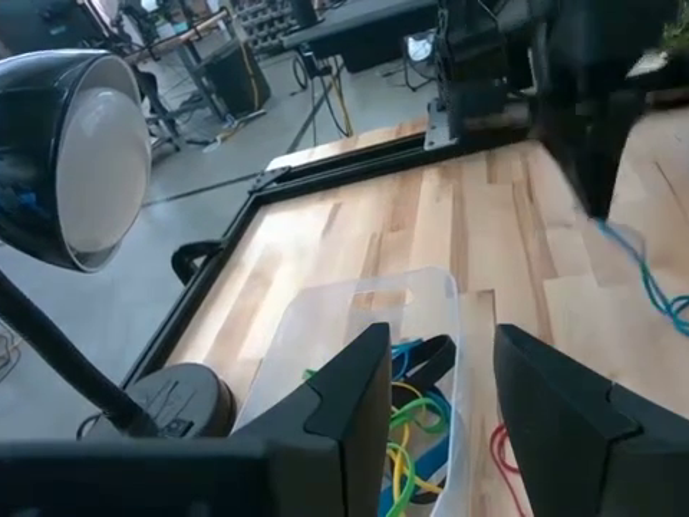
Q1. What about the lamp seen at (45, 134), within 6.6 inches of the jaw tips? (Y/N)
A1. N.

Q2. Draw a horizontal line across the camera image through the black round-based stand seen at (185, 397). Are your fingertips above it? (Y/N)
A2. Y.

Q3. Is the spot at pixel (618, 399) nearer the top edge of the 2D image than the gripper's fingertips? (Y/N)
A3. N.

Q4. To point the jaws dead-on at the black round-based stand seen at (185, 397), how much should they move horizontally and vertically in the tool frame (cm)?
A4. left 20.0 / down 19.3

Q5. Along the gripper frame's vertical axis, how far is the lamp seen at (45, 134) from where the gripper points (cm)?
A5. up 3.8

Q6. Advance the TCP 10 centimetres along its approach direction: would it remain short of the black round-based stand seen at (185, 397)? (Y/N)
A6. Y.

